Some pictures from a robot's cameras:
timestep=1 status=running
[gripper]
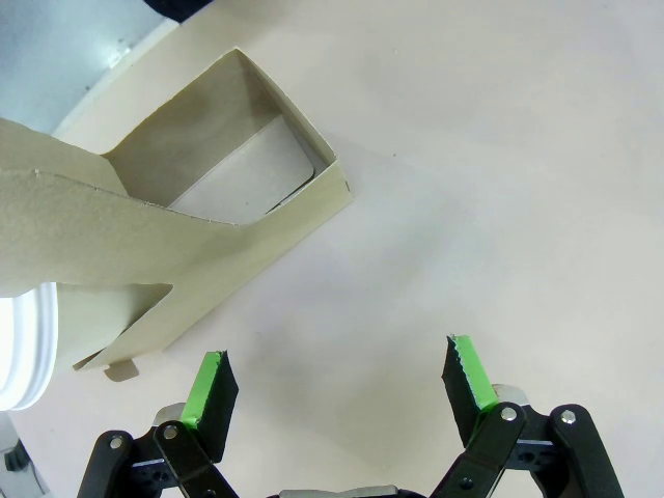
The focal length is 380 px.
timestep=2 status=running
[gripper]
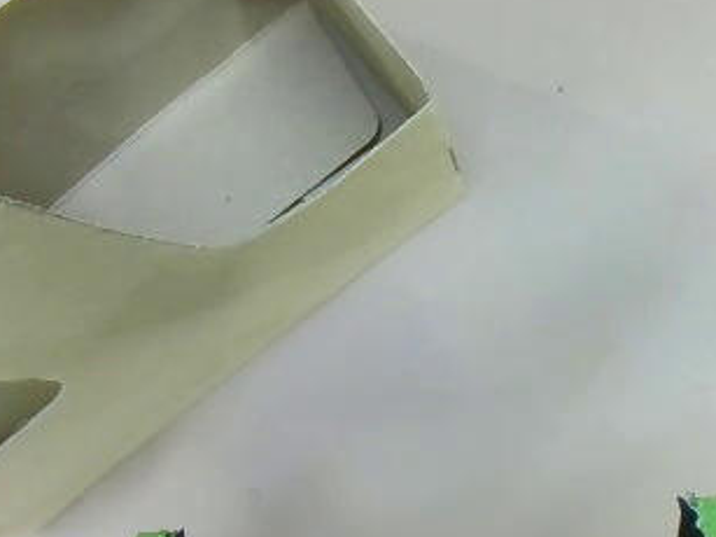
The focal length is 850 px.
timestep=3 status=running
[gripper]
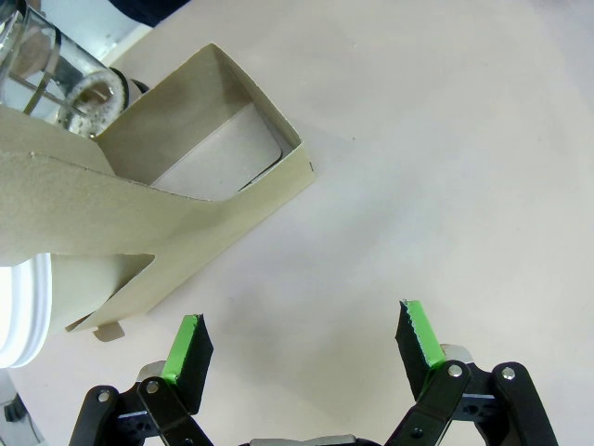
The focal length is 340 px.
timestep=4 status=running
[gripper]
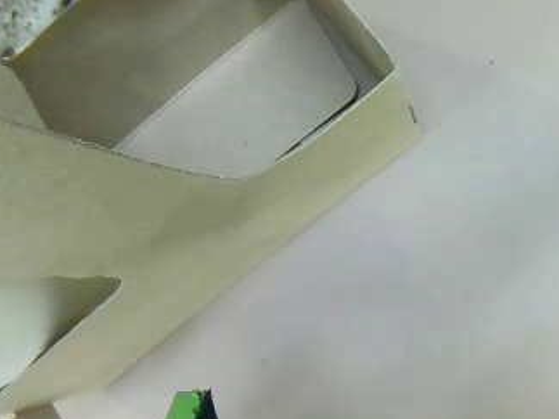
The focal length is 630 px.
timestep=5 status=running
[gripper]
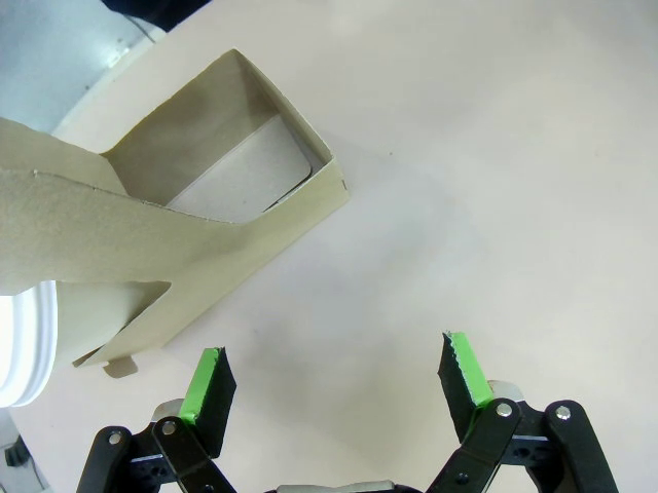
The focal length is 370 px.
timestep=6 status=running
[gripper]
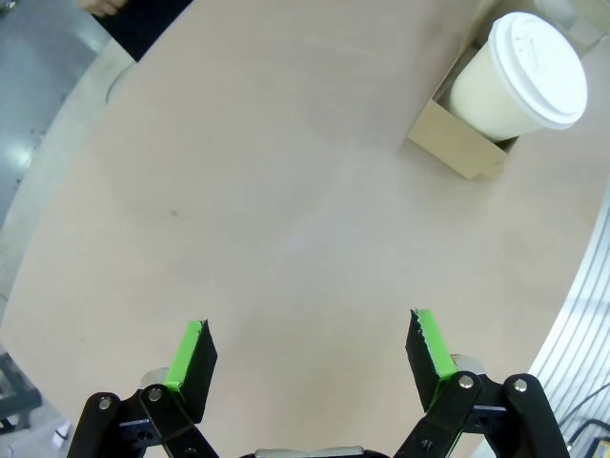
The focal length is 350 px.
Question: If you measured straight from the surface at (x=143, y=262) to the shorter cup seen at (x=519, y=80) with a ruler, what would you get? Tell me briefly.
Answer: Roughly 0.383 m in a straight line.

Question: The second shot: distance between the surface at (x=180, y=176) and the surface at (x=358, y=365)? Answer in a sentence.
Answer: The distance is about 0.083 m.

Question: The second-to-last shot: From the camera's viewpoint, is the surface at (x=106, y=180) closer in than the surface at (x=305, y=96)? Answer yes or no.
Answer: yes

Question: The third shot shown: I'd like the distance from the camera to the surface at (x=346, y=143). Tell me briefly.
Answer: Approximately 0.244 m.

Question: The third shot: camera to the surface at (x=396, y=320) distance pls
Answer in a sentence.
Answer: It's roughly 0.228 m from the lens.

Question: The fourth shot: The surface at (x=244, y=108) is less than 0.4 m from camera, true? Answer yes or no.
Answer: yes

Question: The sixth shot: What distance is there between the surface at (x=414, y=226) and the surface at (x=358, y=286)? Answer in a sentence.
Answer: That's roughly 0.084 m.

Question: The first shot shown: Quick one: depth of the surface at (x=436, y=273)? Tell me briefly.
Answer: Close to 0.233 m.

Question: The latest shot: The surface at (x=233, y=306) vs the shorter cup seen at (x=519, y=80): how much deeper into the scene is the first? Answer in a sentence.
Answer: The surface at (x=233, y=306) sits 0.167 m further back.

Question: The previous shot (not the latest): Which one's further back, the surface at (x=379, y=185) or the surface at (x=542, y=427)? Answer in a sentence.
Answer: The surface at (x=379, y=185) is further away.

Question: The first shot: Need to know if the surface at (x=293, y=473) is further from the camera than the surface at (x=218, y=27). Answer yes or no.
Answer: no

